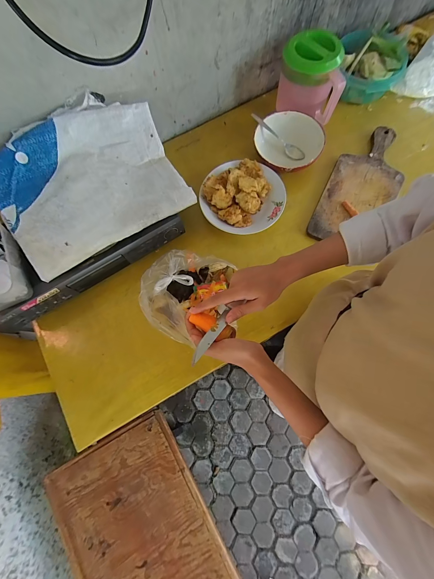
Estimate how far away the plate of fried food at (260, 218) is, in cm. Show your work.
Opposite edges: (198, 197), (286, 197)
Physical size parallel to the image plane ~ 21.6 cm
Size in pixels = 286 - 198 = 88 px
Focal length ~ 250 px
Depth = focal length * physical size / size in pixels = 250 * 21.6 / 88 = 61.4 cm
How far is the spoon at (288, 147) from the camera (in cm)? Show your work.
Opposite edges: (251, 115), (304, 157)
Physical size parallel to the image plane ~ 17.5 cm
Size in pixels = sqrt((304 - 251)**2 + (157 - 115)**2) = 68 px
Depth = focal length * physical size / size in pixels = 250 * 17.5 / 68 = 64.3 cm
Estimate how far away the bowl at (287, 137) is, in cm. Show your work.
Opposite edges: (253, 141), (325, 141)
Physical size parallel to the image plane ~ 18.6 cm
Size in pixels = 325 - 253 = 72 px
Depth = focal length * physical size / size in pixels = 250 * 18.6 / 72 = 64.6 cm
